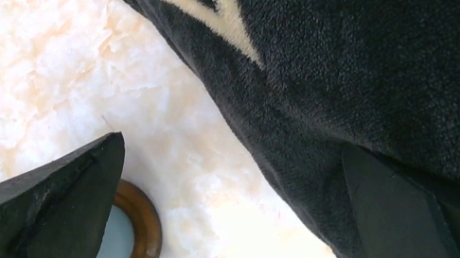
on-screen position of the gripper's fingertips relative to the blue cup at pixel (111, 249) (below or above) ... Above.
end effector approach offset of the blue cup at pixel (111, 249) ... 6 millimeters.
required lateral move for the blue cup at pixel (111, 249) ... Left.
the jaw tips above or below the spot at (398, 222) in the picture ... Above.
